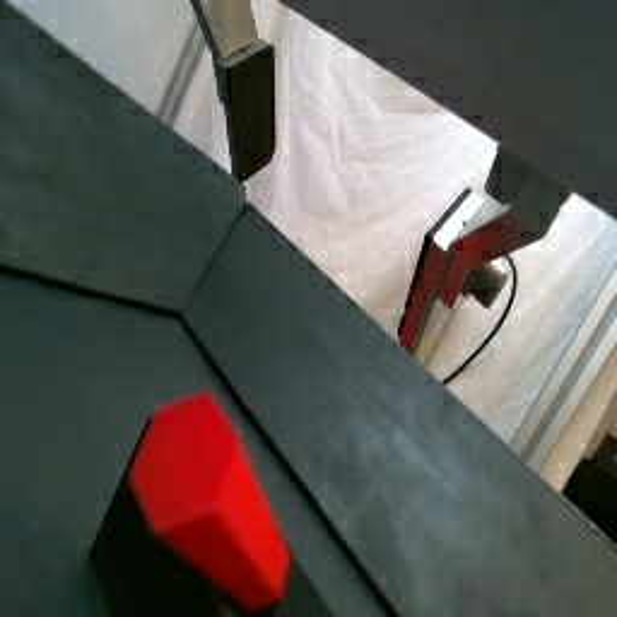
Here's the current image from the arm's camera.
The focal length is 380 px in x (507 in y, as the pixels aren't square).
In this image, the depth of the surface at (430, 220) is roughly 641 millimeters.
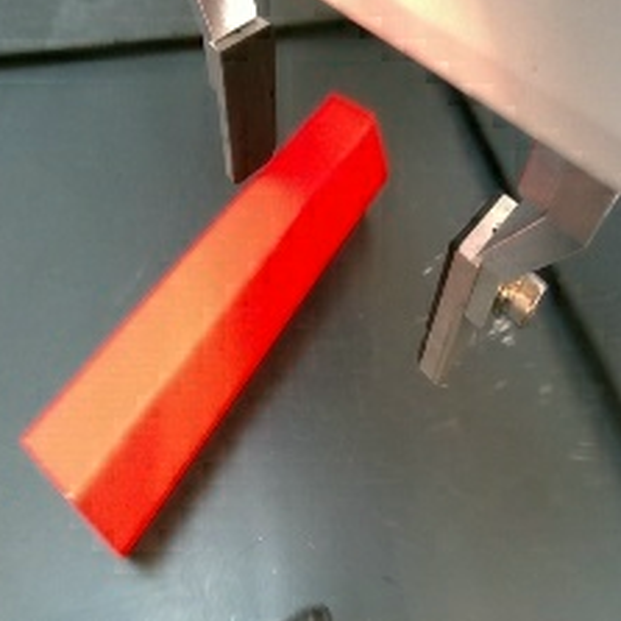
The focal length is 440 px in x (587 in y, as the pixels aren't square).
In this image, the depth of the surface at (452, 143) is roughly 234 millimeters.
